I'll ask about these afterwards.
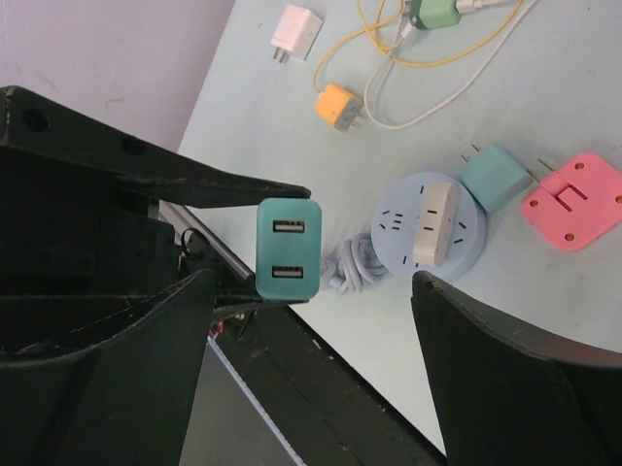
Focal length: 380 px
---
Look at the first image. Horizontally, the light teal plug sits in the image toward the right.
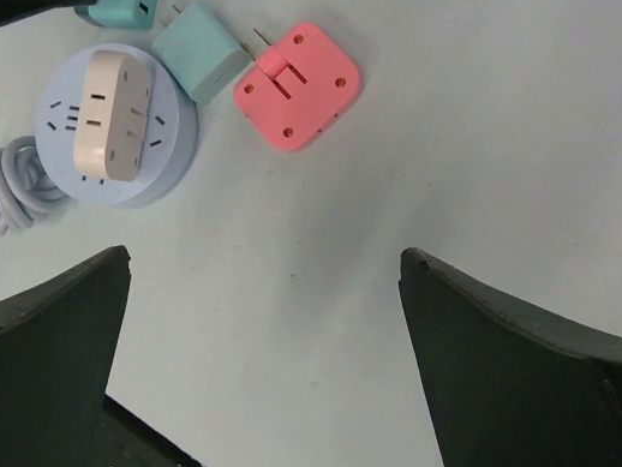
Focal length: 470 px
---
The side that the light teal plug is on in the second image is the left.
